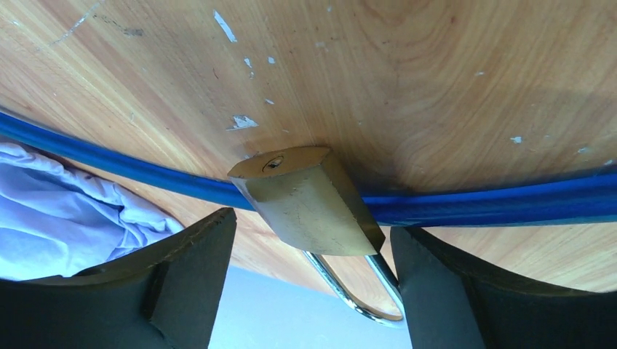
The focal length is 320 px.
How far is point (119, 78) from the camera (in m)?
0.12
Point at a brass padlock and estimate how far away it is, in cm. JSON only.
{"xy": [294, 183], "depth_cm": 10.7}
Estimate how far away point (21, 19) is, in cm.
10.1
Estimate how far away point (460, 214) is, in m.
0.11
